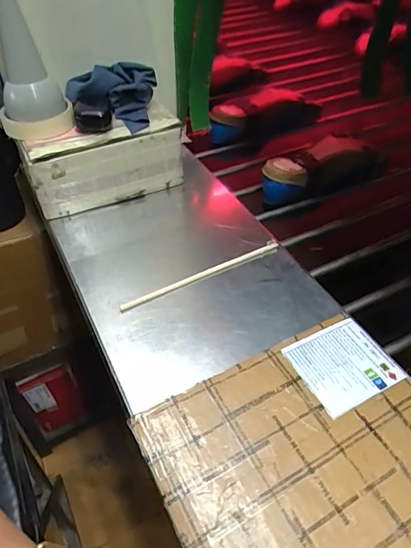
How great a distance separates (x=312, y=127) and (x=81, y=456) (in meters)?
0.99

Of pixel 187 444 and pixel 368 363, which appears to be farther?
pixel 368 363

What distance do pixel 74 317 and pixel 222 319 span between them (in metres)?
0.46

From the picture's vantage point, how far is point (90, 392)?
1.04 m

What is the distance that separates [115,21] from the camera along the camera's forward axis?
729 millimetres

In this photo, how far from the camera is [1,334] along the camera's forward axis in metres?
0.74

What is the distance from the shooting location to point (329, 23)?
1262 mm

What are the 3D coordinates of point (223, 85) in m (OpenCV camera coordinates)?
(0.038, -0.406, 0.908)

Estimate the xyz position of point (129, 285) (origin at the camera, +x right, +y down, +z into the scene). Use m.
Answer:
(-0.082, 0.013, 0.455)

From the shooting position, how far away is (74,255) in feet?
1.92

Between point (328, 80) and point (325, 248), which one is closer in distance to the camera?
point (325, 248)

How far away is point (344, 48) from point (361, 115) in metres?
0.47

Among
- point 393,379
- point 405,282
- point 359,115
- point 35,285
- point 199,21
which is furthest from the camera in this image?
point 359,115

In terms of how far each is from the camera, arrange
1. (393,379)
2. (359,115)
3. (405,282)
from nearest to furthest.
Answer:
(393,379) < (405,282) < (359,115)

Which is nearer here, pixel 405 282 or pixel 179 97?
pixel 405 282

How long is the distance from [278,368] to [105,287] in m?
0.20

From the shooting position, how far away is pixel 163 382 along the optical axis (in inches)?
14.60

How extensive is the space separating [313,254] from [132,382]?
0.48 meters

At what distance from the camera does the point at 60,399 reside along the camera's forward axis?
1023mm

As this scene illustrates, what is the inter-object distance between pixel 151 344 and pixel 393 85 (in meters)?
0.72

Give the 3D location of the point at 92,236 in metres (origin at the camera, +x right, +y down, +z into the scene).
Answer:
(-0.155, -0.051, 0.576)

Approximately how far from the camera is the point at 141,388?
0.37m

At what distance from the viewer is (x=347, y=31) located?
1.22 metres
